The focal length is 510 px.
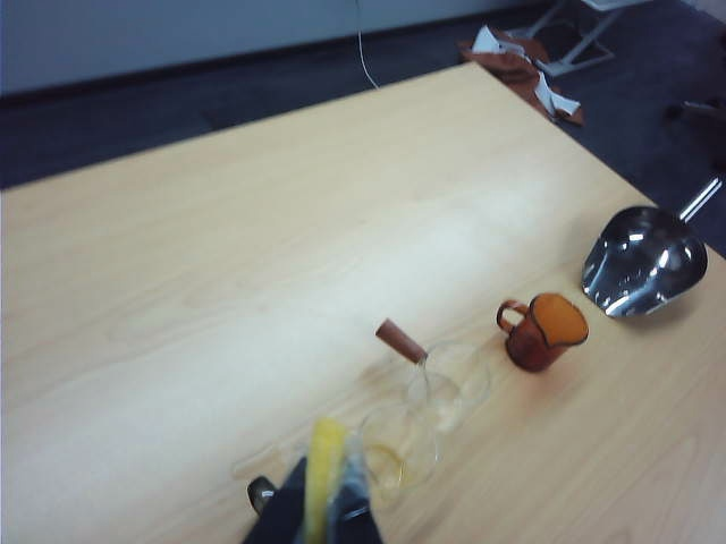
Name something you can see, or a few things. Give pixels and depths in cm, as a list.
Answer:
- steel scoop (643, 260): 65.5 cm

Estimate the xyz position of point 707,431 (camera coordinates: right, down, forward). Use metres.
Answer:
(0.344, 0.162, 0.530)

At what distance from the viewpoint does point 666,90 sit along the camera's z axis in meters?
3.058

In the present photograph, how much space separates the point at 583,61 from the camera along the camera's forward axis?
300.9 centimetres

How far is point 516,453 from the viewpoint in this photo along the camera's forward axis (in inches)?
18.04

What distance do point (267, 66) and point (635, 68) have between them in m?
2.332

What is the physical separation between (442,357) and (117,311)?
295mm

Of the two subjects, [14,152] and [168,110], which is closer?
[14,152]

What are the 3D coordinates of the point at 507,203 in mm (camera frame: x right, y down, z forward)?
(177, -92, 675)

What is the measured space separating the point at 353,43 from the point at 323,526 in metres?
2.524

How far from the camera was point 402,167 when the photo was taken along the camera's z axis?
2.177 ft

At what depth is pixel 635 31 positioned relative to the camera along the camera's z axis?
3553 millimetres

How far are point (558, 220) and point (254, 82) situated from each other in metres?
1.622

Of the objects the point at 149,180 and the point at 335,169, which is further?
the point at 335,169

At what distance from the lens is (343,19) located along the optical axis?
220.4 cm

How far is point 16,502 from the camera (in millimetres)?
338

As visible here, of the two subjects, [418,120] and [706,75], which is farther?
[706,75]

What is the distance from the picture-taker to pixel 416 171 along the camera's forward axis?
2.182 feet
